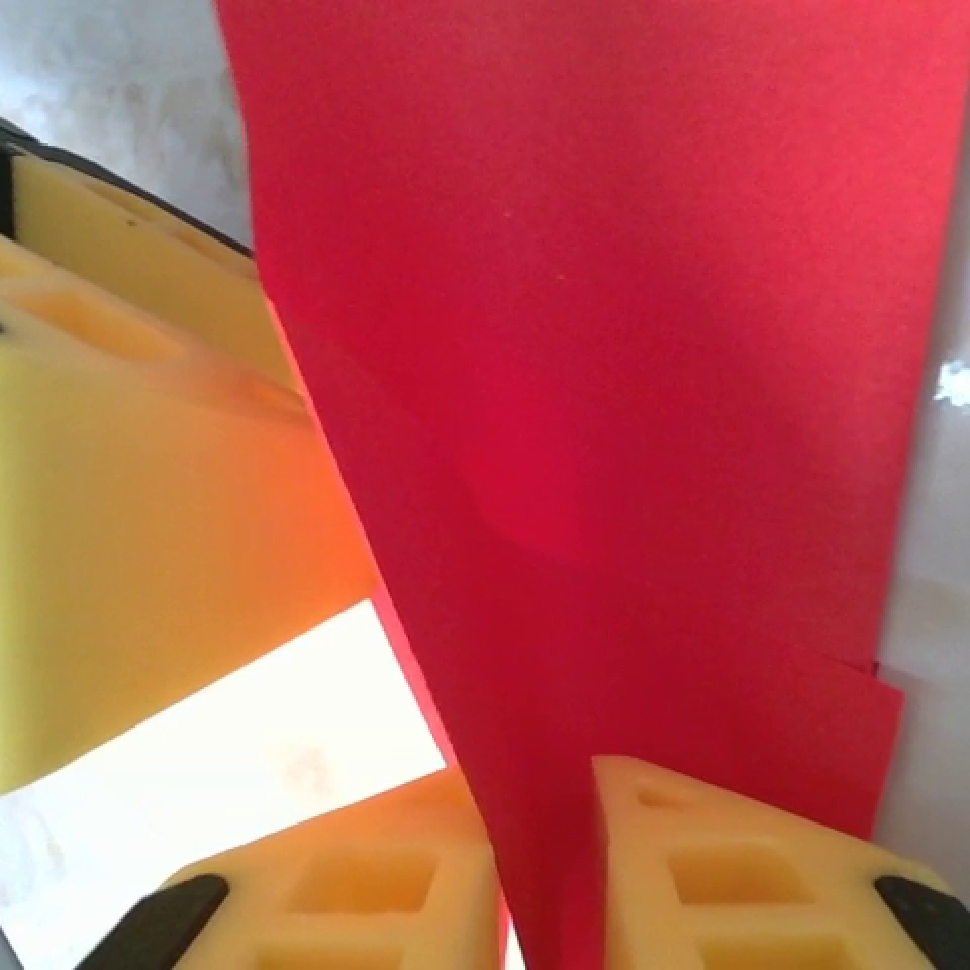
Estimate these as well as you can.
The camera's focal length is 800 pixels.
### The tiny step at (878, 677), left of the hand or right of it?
right

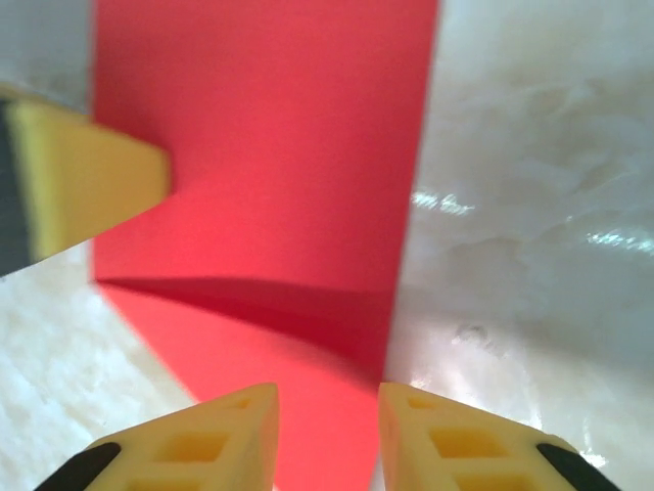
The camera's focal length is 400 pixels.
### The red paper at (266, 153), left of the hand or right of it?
left

